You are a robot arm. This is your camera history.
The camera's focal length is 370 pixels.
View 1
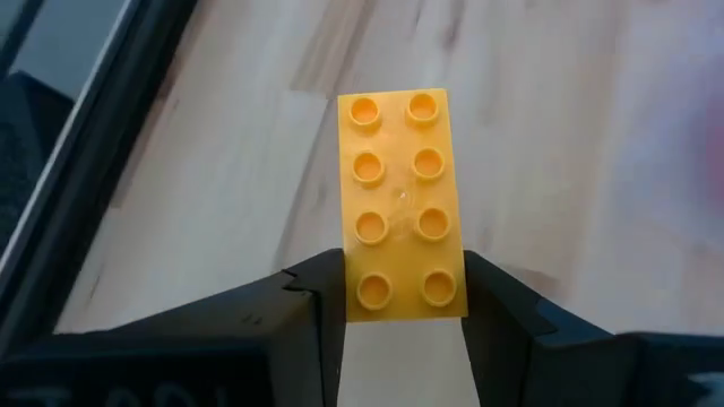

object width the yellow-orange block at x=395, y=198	1.2 inches
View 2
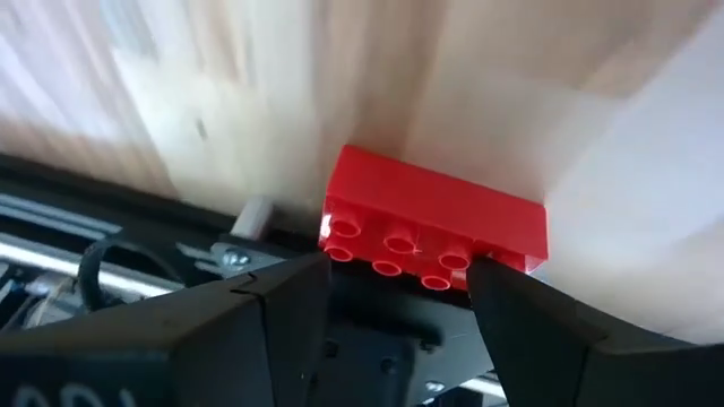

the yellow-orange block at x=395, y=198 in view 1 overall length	2.4 inches
